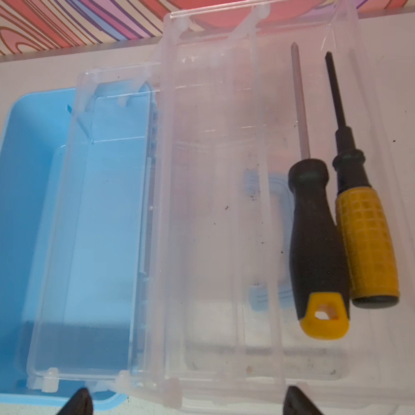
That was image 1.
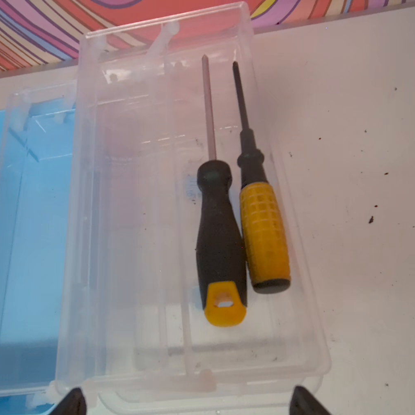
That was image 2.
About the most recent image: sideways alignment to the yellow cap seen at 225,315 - 22mm right.
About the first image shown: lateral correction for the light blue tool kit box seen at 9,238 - Left.
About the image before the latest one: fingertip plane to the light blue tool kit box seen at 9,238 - 186mm.
